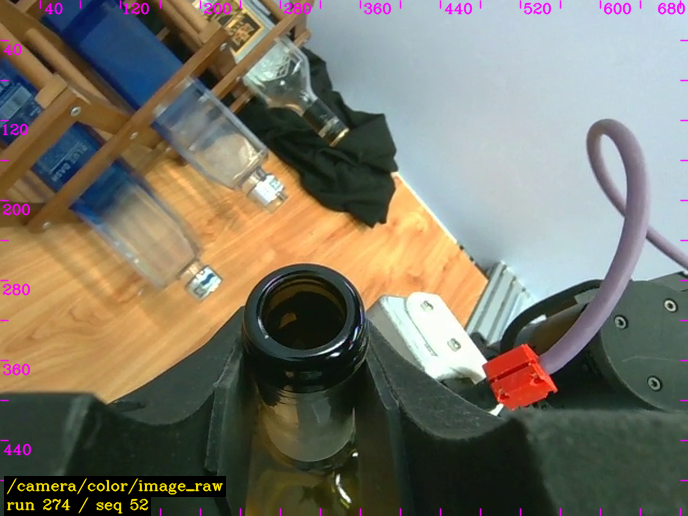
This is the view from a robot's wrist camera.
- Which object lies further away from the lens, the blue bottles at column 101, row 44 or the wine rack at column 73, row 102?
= blue bottles
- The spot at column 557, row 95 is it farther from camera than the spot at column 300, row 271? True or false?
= True
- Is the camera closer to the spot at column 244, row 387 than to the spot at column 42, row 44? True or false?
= True
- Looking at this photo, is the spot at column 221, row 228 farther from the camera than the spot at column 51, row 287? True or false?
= True
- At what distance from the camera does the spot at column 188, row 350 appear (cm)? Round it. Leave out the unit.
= 48
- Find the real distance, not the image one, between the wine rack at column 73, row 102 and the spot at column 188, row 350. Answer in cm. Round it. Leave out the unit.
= 29
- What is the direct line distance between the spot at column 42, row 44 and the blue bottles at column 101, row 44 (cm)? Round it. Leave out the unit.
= 6
